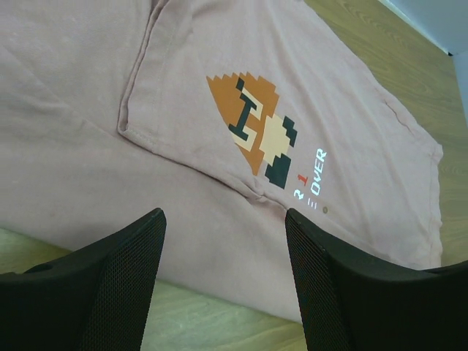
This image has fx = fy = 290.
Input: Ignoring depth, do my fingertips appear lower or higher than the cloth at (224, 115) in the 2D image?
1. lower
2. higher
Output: 1
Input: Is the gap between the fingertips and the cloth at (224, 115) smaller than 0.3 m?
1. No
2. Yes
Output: 2
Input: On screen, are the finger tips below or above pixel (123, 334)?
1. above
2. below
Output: 1
